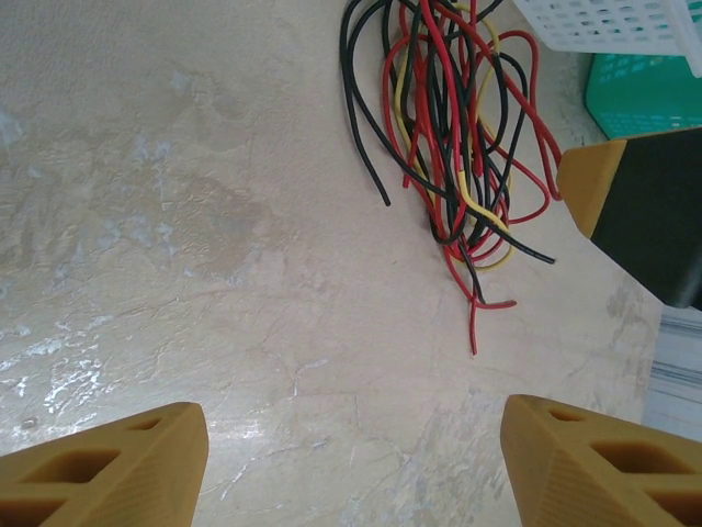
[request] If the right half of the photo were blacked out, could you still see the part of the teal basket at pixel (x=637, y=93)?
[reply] No.
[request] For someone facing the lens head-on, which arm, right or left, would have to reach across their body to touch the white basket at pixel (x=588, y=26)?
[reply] Right.
